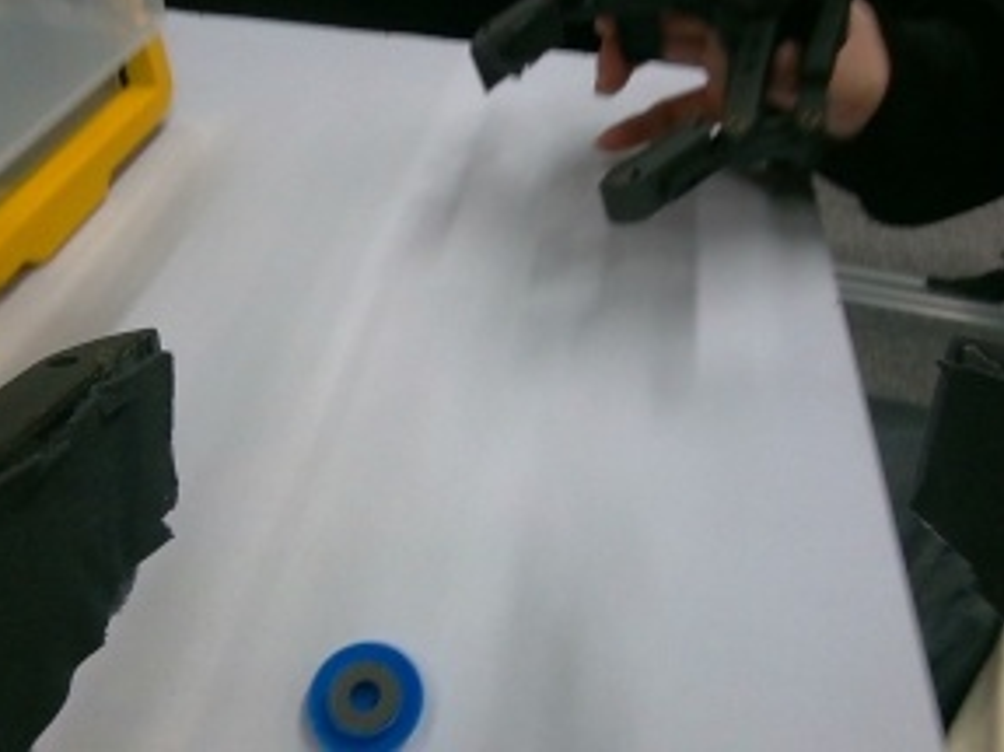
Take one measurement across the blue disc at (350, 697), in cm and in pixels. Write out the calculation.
Real span ≈ 2.8 cm
Edge pixels: (309, 697), (421, 697)
Span in the image = 421 - 309 = 112 px
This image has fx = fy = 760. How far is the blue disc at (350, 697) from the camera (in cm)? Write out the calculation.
Distance = focal length · real span / span in the image = 760 · 2.8 / 112 = 19.0 cm
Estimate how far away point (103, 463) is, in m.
0.077
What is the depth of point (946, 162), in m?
0.310
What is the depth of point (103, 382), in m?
0.079
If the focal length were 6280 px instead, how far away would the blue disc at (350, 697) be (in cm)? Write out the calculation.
Distance = focal length · real span / span in the image = 6280 · 2.8 / 112 = 157.0 cm
